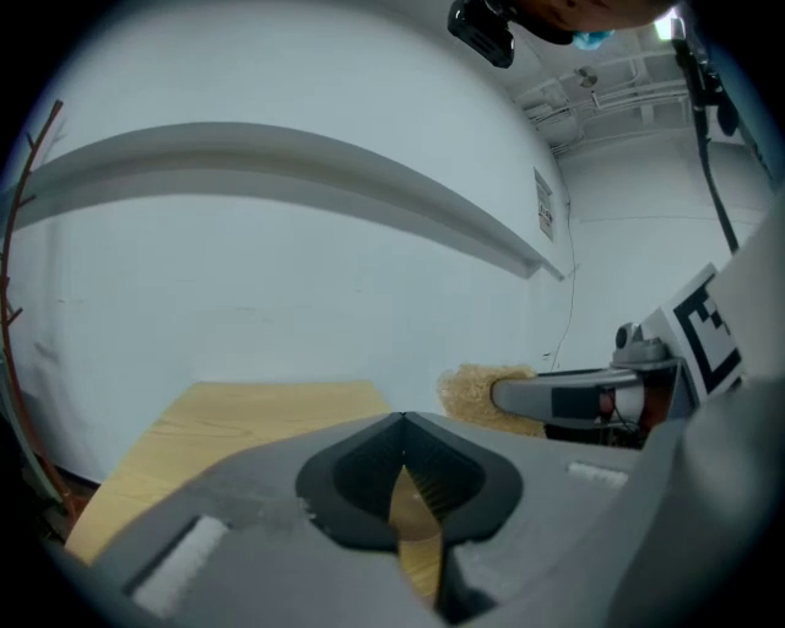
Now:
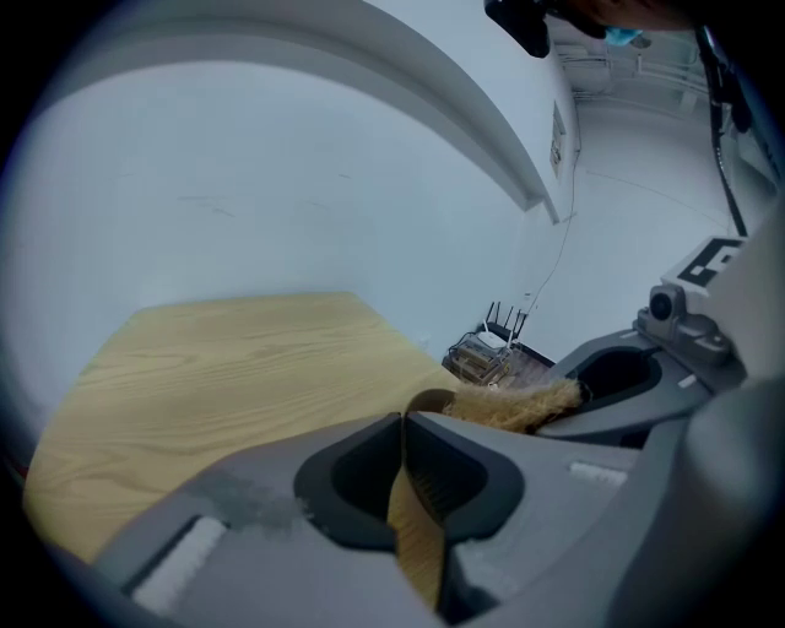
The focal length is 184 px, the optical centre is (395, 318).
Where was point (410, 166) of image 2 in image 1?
[410, 273]
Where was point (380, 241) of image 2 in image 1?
[391, 337]
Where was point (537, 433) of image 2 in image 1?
on the gripper
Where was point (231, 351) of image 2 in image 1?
[276, 430]
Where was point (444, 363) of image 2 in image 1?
hidden
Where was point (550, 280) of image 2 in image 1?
[566, 336]
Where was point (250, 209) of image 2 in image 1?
[289, 321]
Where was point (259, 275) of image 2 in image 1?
[295, 368]
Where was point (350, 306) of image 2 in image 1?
[364, 395]
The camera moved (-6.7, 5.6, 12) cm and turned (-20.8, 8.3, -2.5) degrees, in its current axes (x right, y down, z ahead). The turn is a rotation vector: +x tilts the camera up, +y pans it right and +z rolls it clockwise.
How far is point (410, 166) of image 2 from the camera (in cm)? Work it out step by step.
In image 1: (410, 273)
Lens distortion: too large to triangulate
Estimated depth ≈ 46.1 cm
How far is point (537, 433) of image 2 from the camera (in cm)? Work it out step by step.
In image 1: it moves with the camera, so can't triangulate
Estimated depth ≈ 6.9 cm
